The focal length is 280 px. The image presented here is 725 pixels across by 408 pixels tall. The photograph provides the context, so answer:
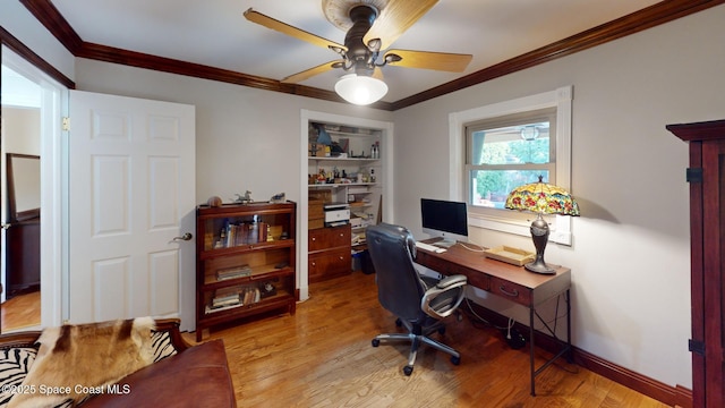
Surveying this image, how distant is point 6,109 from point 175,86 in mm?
2116

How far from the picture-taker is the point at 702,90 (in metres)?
1.55

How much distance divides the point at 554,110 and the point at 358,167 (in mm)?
2602

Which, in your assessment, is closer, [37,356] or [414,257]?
[37,356]

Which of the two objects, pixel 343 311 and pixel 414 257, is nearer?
pixel 414 257

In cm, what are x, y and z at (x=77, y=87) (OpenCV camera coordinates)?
(-216, -88, 215)

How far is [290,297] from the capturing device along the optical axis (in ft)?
9.29

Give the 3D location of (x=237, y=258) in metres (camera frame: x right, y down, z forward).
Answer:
(-1.24, 0.54, 2.81)

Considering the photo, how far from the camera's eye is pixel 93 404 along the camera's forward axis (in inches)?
43.7

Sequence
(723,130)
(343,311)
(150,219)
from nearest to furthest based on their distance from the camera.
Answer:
(723,130), (150,219), (343,311)

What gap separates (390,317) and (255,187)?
1868mm

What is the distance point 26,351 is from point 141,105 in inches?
70.0

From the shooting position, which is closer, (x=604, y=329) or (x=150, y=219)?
(x=604, y=329)

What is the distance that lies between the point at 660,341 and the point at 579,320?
0.42 metres

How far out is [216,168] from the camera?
8.80 feet

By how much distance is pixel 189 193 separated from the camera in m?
2.43

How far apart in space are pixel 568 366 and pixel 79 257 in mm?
3637

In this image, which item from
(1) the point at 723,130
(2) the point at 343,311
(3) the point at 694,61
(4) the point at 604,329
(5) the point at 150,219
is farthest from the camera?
(2) the point at 343,311

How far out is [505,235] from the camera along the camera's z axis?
2535 millimetres

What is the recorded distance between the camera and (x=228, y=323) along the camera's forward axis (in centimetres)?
261

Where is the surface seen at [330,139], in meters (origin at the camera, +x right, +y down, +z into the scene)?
(-0.42, -0.84, 3.73)

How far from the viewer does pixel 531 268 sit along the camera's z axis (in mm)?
2008

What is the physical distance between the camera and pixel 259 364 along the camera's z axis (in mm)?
2090
